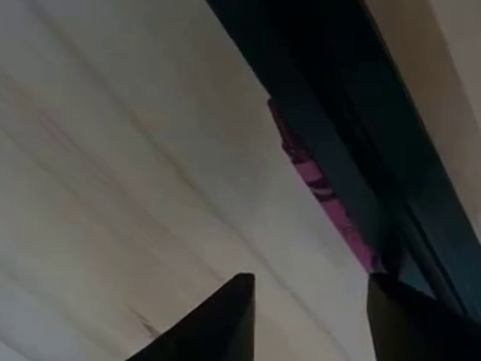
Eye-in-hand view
Operator: Pulling the black rail @ (383, 161) to centre it in the picture: is the leading edge its right or left side?
1: right 2: left
Robot: 2
Operator: Of right or left, which half of the picture lacks the single pink crayon @ (327, 203)?
1: left 2: right
Robot: 1
